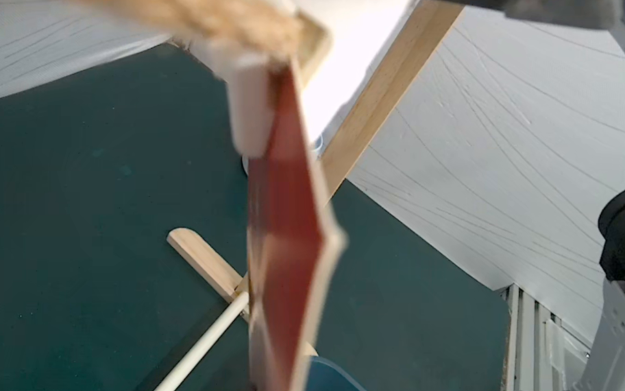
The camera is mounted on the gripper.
| viewer distance to the surface at (383, 314) | 0.64 m. |
| farthest of the surface at (491, 197) and the surface at (92, 313) | The surface at (491, 197). |
| the surface at (619, 379) vs the surface at (21, 189) closest | The surface at (619, 379). |
| the surface at (513, 221) camera range | 0.79 m. |
| depth to the surface at (28, 230) | 0.46 m. |
| estimated 3D distance, the surface at (619, 379) to the surface at (21, 189) | 0.59 m. |
